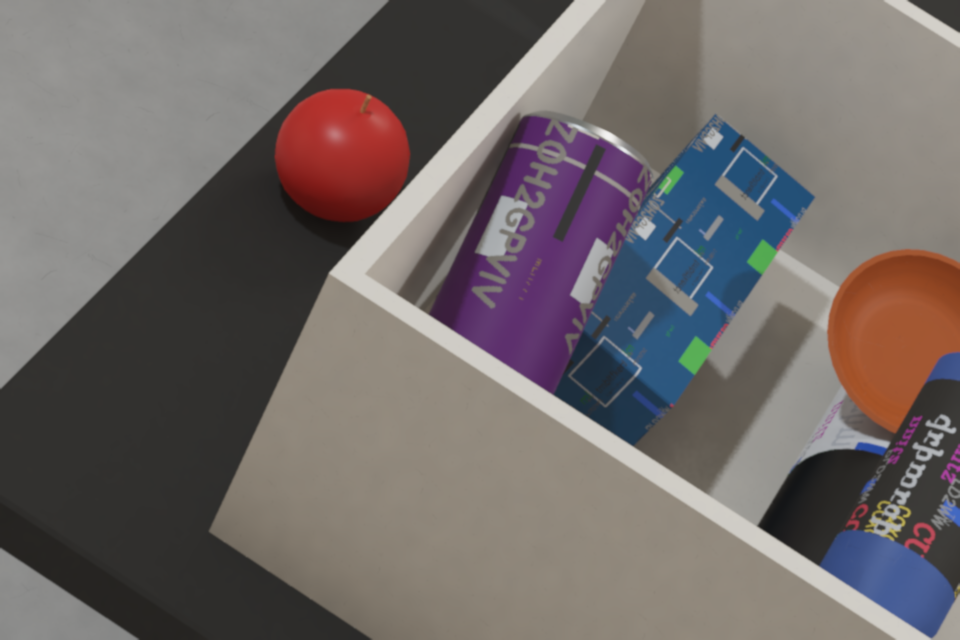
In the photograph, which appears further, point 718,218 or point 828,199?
point 828,199

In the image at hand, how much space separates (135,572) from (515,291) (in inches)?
8.08

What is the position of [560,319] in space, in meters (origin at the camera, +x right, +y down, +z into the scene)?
(0.036, 0.000, 1.247)

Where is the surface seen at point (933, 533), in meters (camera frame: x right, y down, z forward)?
(0.192, 0.090, 1.194)

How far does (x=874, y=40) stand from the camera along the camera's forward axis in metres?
1.425

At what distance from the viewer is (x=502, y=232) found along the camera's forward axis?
4.099 feet

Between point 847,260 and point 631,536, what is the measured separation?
0.407 metres

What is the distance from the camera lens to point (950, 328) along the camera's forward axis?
1347 mm

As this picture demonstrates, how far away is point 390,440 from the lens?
1.169 meters

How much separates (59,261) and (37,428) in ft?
3.955

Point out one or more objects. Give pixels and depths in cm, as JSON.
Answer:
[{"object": "box", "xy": [680, 279], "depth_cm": 135.4}]

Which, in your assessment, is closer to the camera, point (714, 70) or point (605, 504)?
point (605, 504)

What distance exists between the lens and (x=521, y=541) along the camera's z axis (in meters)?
1.168

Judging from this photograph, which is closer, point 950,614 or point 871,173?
point 950,614

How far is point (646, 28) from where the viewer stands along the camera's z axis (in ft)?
4.857

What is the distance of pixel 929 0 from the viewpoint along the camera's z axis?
5.717 feet

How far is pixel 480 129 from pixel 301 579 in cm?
21.2

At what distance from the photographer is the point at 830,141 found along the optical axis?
4.818 ft
